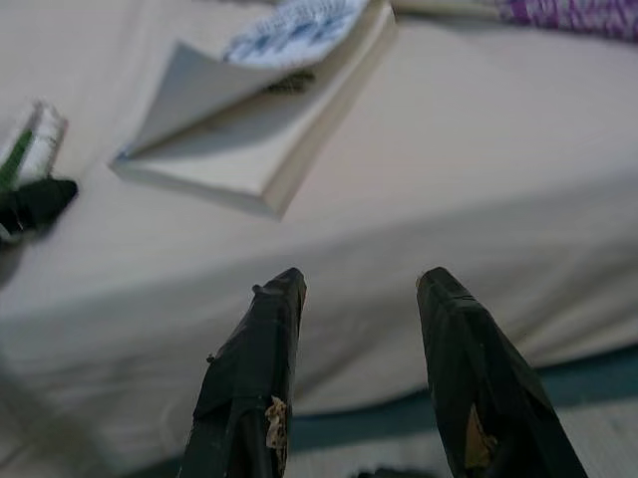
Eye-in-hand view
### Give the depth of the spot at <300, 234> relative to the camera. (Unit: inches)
Around 8.5 inches.

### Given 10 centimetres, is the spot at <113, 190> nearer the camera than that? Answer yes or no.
No

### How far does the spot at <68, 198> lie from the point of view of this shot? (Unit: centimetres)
That's 27.8 centimetres.

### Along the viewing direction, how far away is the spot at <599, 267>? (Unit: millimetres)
Looks like 222 millimetres.

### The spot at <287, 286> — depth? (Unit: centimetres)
Roughly 9.2 centimetres.

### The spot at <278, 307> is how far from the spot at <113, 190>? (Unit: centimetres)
Best guess: 23.6 centimetres.

